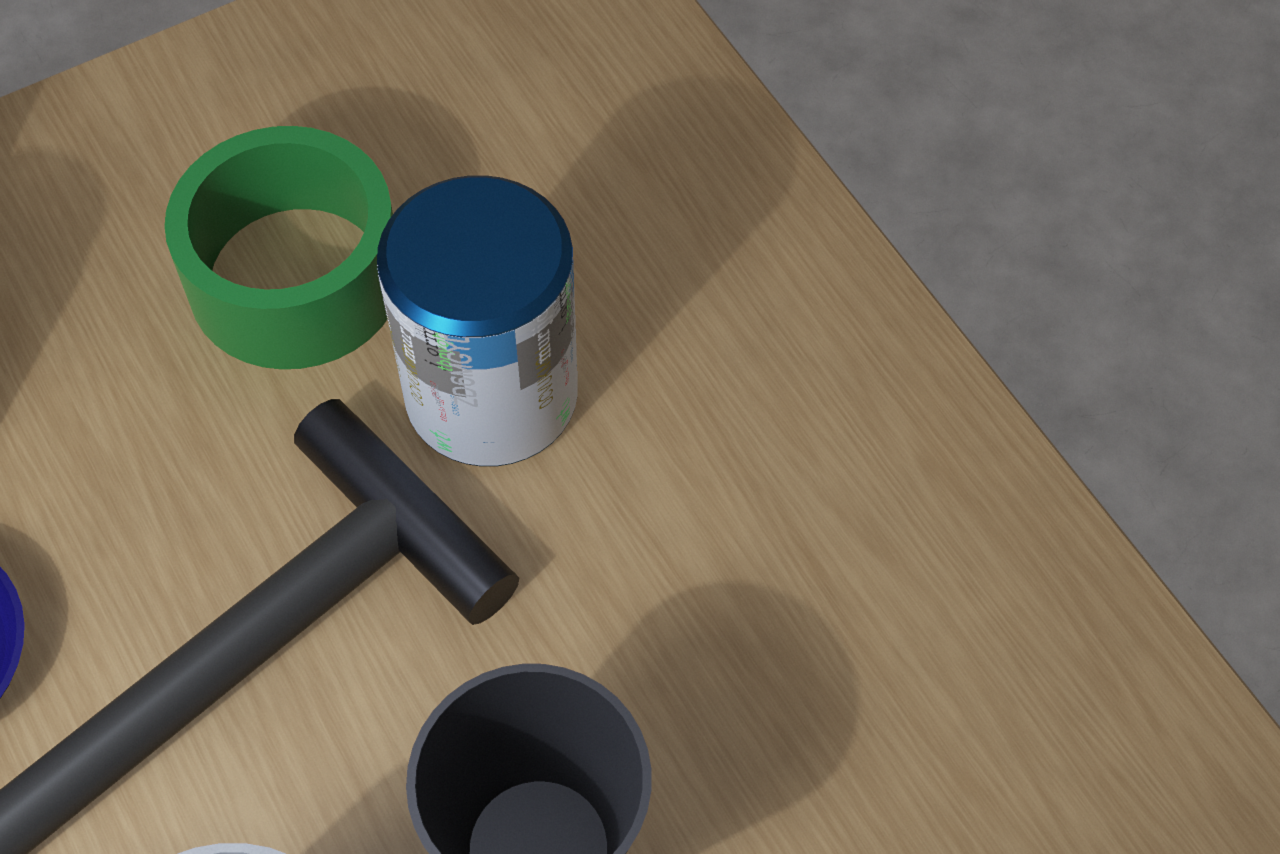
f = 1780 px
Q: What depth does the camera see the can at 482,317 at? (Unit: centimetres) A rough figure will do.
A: 65 centimetres.
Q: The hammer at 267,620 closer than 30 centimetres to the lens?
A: No.
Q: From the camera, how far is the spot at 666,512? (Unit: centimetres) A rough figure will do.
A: 74 centimetres.
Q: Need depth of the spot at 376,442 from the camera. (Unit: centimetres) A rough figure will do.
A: 73 centimetres.
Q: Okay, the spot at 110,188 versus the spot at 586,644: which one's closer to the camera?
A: The spot at 586,644.
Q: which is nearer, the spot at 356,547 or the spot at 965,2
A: The spot at 356,547.
